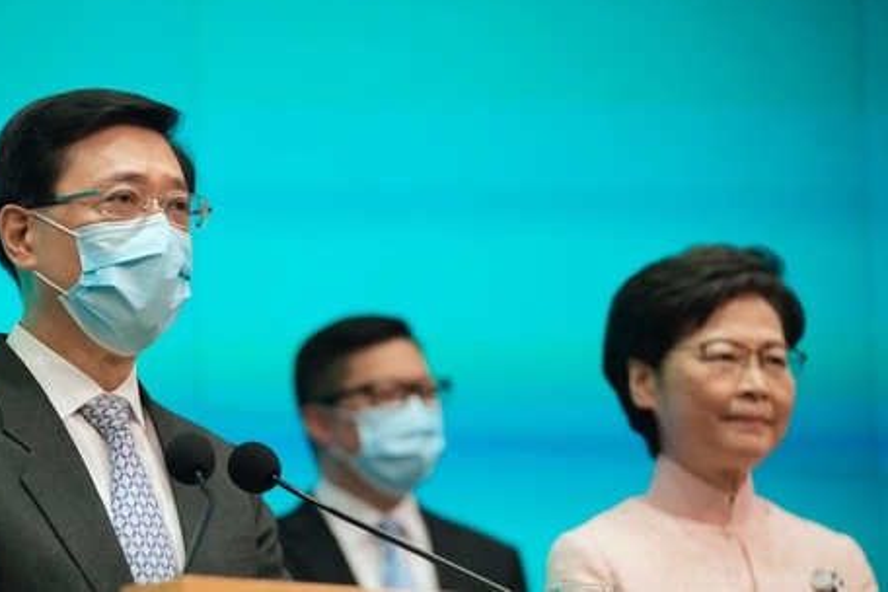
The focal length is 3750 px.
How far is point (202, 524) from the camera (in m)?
5.430
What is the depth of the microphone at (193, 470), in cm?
578.1
